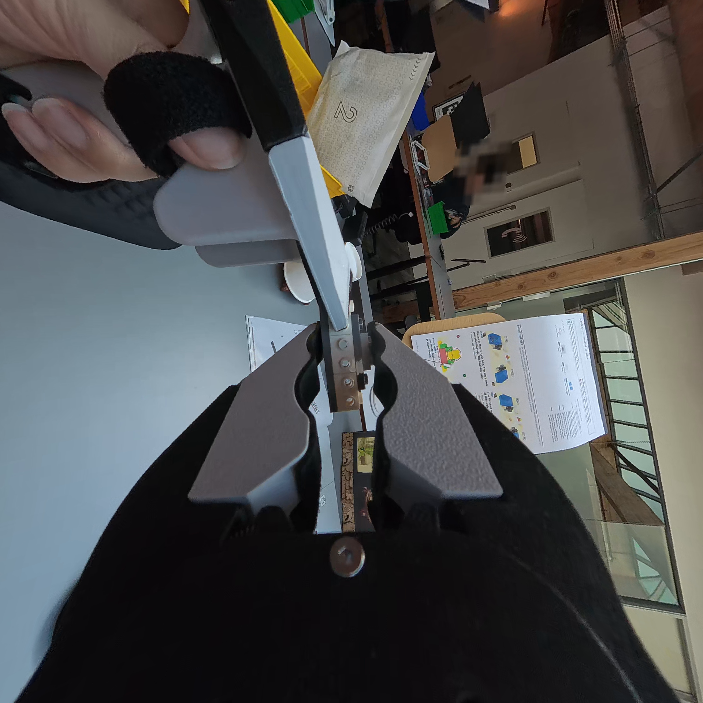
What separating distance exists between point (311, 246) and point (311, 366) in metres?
0.042

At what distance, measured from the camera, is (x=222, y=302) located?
0.395 m

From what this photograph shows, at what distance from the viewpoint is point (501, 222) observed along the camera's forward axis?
4.328 meters

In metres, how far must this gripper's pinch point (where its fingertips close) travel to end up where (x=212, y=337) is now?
0.280

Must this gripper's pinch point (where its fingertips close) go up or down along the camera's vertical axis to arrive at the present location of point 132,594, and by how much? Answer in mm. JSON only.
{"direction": "down", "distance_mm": 53}

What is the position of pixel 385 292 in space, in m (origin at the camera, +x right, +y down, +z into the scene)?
(0.267, -0.463, 2.324)

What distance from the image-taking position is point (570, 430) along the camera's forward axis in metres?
0.621

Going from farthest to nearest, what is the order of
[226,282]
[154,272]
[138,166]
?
[226,282] → [154,272] → [138,166]

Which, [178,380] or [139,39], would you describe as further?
[178,380]

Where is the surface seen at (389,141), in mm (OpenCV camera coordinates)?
(68, -378, 532)

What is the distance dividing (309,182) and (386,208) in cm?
220.5

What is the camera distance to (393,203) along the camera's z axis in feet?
6.665

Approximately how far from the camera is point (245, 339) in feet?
1.376

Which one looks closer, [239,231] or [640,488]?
[239,231]

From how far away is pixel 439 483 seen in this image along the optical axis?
0.216 ft

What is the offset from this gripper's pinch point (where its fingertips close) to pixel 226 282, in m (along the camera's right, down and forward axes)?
(-0.171, -0.082, 0.253)

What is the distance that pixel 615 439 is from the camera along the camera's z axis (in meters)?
3.616

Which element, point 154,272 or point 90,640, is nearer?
point 90,640

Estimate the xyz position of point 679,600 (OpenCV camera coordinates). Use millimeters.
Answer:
(3662, 2780, 3291)

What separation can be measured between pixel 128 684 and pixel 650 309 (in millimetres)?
4604

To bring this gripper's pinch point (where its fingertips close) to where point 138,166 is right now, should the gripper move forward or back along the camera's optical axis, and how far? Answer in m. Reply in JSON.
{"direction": "back", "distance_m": 0.030}

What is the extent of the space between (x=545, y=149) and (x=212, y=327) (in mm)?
5412

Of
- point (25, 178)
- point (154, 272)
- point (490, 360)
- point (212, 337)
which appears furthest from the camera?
point (490, 360)

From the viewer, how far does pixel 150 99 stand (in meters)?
0.084

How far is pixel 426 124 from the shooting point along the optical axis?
7.385ft

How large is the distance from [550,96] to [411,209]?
402.4cm
